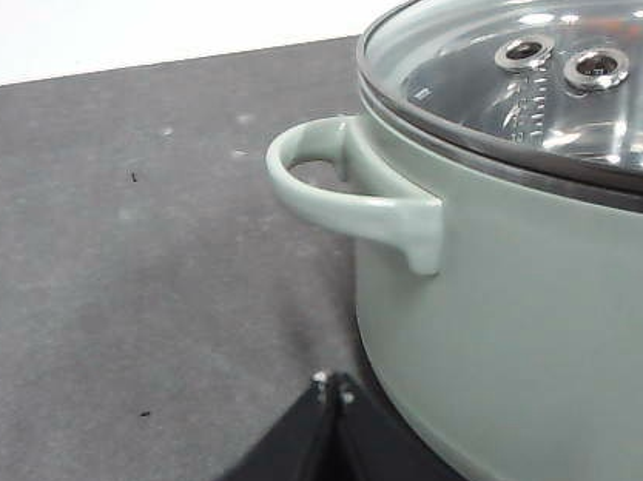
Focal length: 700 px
Query: What depth does the camera see the point at (x=278, y=193) at?
Result: 8.5 inches, roughly.
Query: How far does the point at (x=377, y=187) lie from the point of view of this shot?
Result: Maybe 8.7 inches.
Query: The point at (x=138, y=383) is less than 10 inches from camera, true? (Y/N)
Result: N
Query: Straight-line distance, the point at (x=278, y=193) to the point at (x=464, y=395)?
Result: Roughly 3.4 inches in a straight line.
Query: I need the actual distance from the point at (x=327, y=367) to the point at (x=377, y=187), not the on-screen one.
Result: approx 5.0 inches
Query: Do you think the point at (x=327, y=367) or the point at (x=639, y=182) is closer to the camera?
Result: The point at (x=639, y=182).
Query: What distance is the point at (x=464, y=395) from the camera at?
Result: 8.7 inches.
Query: Tell me the distance between the camera and the point at (x=239, y=26).
Result: Somewhere near 30.0 inches.
